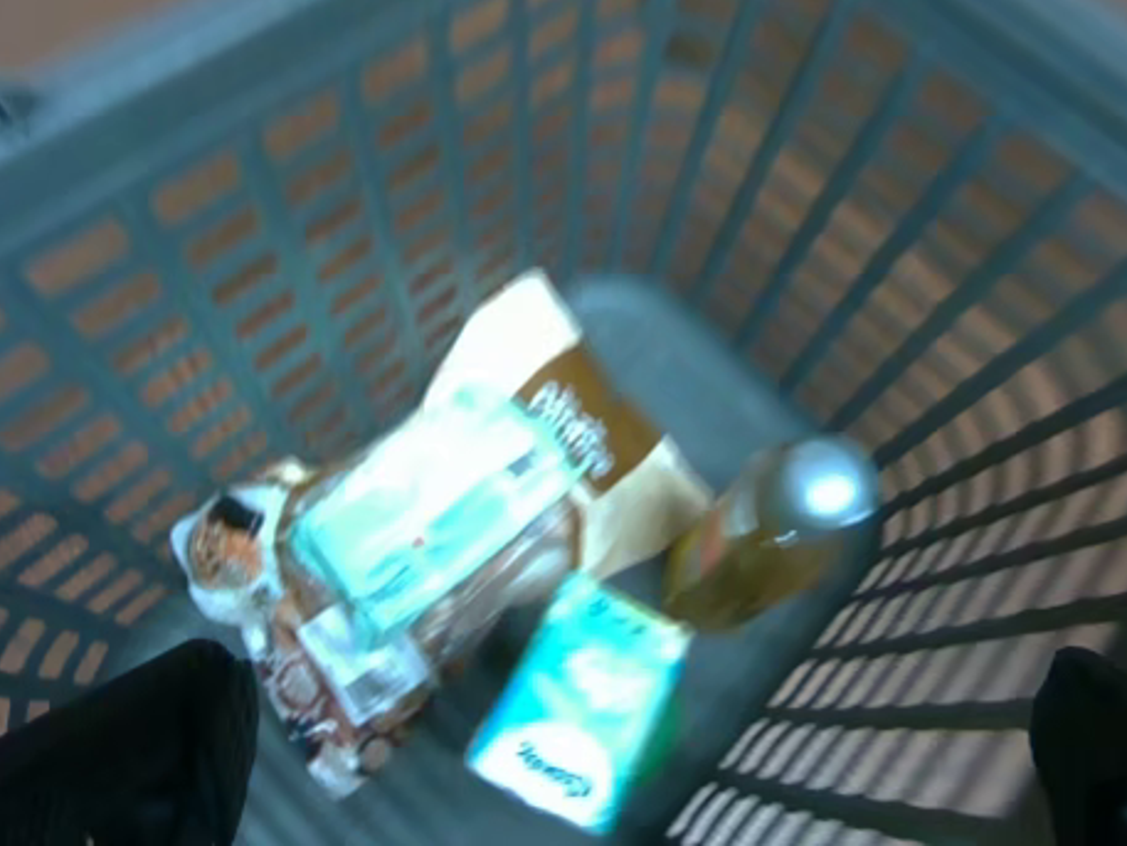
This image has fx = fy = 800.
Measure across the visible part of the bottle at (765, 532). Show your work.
Real span ~ 5.0 cm
Opposite edges: (729, 489), (810, 585)
Apparent span = sqrt((810 - 729)**2 + (585 - 489)**2) = 126 px
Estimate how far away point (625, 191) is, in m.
0.41
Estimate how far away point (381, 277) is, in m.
0.33
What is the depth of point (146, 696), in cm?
7.7
